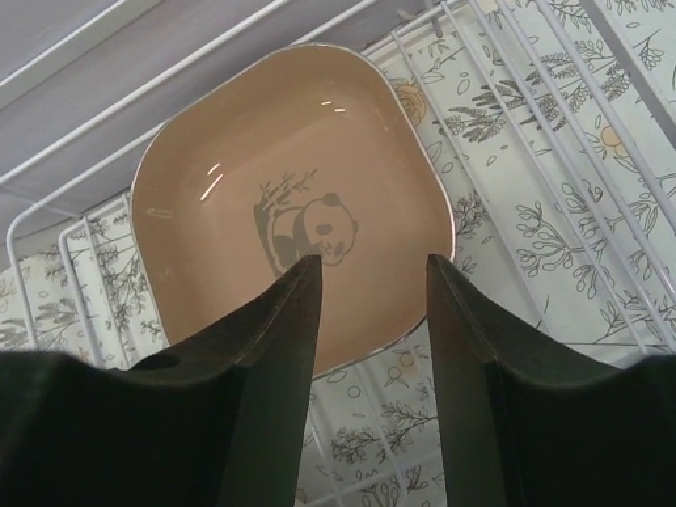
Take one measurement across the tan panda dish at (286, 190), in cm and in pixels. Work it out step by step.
True size ~ 14.2 cm
Edge pixels: (152, 290), (424, 151)
Apparent size = sqrt((424 - 152)**2 + (290 - 151)**2) = 305 px
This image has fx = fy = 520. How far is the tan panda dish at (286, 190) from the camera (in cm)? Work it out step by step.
Depth = focal length * true size / apparent size = 520 * 14.2 / 305 = 24.2 cm
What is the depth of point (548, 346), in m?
0.084
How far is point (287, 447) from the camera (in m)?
0.097
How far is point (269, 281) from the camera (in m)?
0.260
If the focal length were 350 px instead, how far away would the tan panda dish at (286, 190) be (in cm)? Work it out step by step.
Depth = focal length * true size / apparent size = 350 * 14.2 / 305 = 16.3 cm
